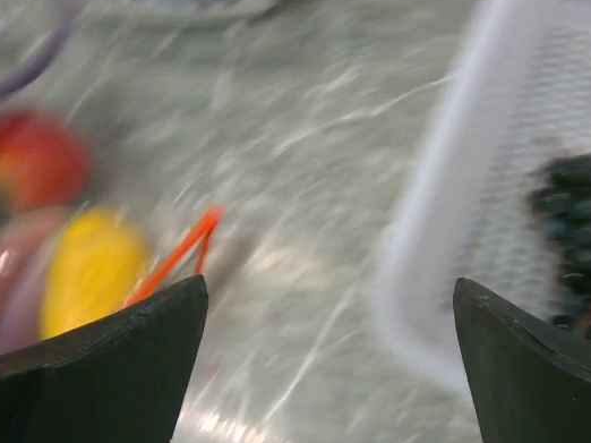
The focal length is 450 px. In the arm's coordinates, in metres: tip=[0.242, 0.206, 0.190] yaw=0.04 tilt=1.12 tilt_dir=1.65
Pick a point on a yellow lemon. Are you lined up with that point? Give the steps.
Yellow lemon: at (102, 256)
Going straight down, the gripper lands at: (363, 320)
Offset right in the picture ≈ -0.176 m
Offset up in the picture ≈ 0.041 m
Picture right, in the arm's axes = (cos(yaw), sin(yaw)) = (cos(0.04), sin(0.04)) = (0.999, 0.040)
Picture up, in the arm's axes = (-sin(yaw), cos(yaw)) = (-0.040, 0.999)
Move = offset right × picture right + offset up × picture up = -0.176 × (0.999, 0.040) + 0.041 × (-0.040, 0.999) = (-0.177, 0.034) m
New position = tip + move = (0.242, 0.206) + (-0.177, 0.034) = (0.065, 0.240) m
Length of the move = √((-0.177)² + 0.034²) = 0.180 m
Lined up (within 0.02 m)? 0.180 ≥ 0.02, so no
